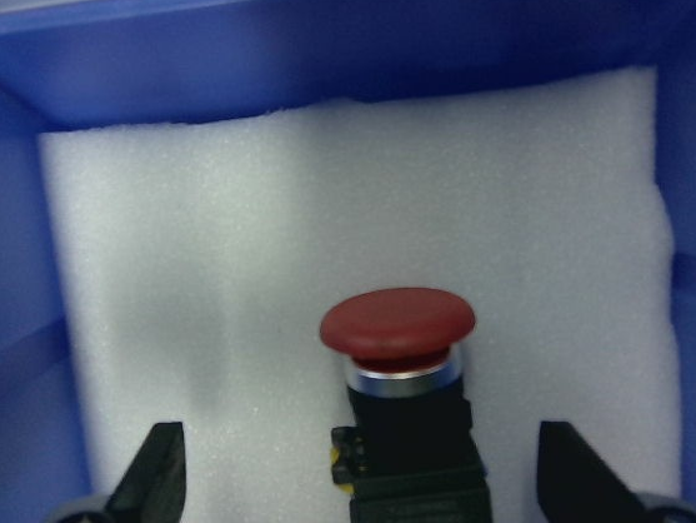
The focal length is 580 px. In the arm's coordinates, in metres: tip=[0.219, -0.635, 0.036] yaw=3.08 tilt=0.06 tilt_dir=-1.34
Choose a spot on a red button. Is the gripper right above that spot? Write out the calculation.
Red button: at (402, 328)
Spot straight below the gripper: (366, 433)
Gap right in the picture ≈ 0.008 m
Gap up in the picture ≈ 0.036 m
Picture right, in the arm's axes = (cos(yaw), sin(yaw)) = (cos(3.08), sin(3.08)) = (-0.998, 0.062)
Picture up, in the arm's axes = (-sin(yaw), cos(yaw)) = (-0.062, -0.998)
Move = gap right * picture right + gap up * picture up = 0.008 * (-0.998, 0.062) + 0.036 * (-0.062, -0.998) = (-0.010, -0.035) m
Target = tip + move = (0.219, -0.635) + (-0.010, -0.035) = (0.209, -0.670) m
Length of the move = sqrt((-0.010)^2 + (-0.035)^2) = 0.036 m
Lined up (within 0.02 m)? 0.036 >= 0.02, so no
